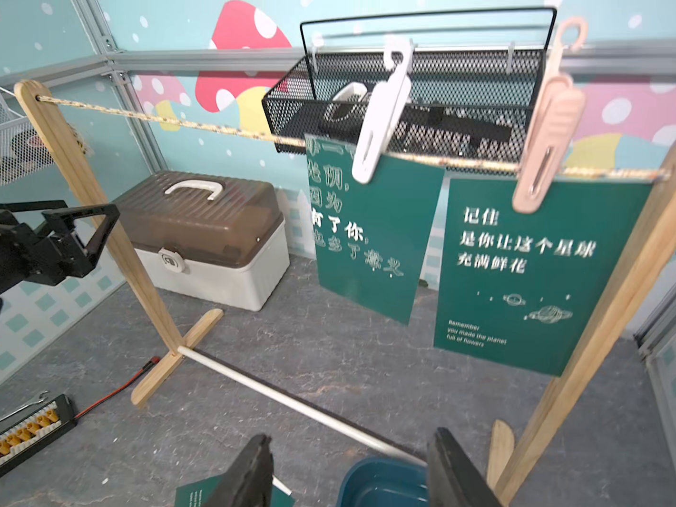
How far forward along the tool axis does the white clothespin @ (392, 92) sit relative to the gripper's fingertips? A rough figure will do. 13 cm
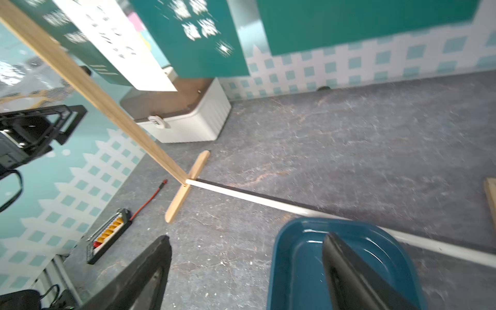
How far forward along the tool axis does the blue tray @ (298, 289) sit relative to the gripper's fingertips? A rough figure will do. 9 cm
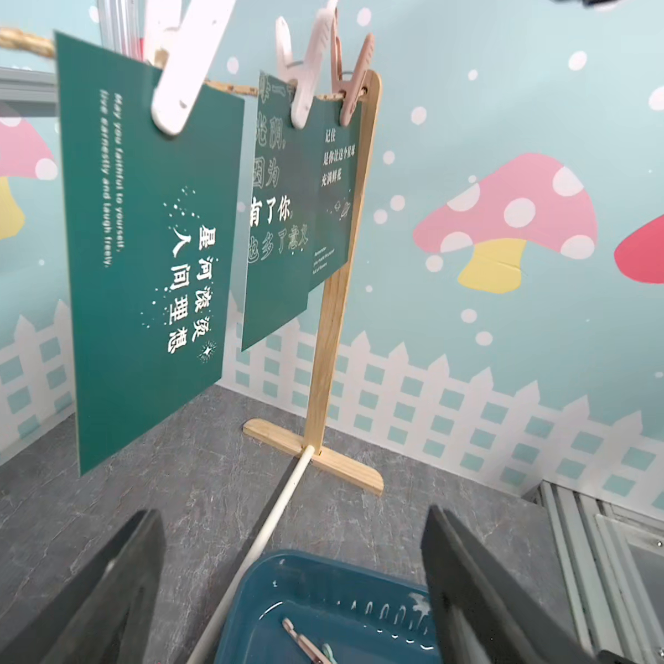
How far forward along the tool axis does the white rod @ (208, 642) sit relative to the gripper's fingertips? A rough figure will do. 12 cm
